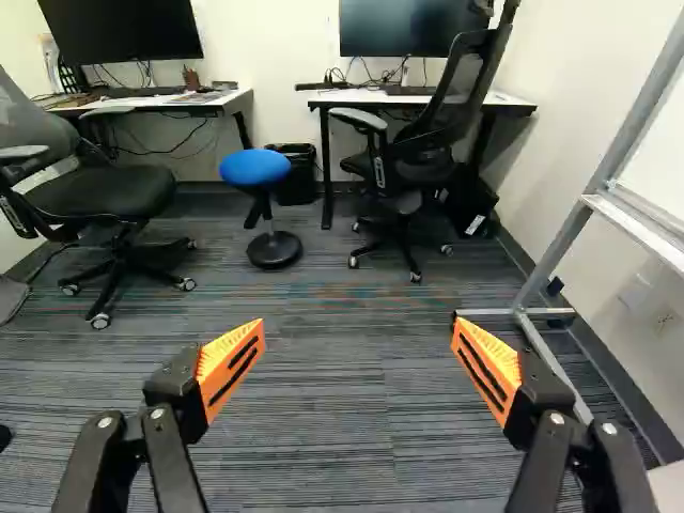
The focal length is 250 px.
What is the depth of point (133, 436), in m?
0.098
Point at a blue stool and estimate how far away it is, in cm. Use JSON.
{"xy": [250, 170], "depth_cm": 110.7}
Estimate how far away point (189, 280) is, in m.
1.334
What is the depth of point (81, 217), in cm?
90.8
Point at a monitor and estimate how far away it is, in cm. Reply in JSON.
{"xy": [93, 31], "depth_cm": 131.9}
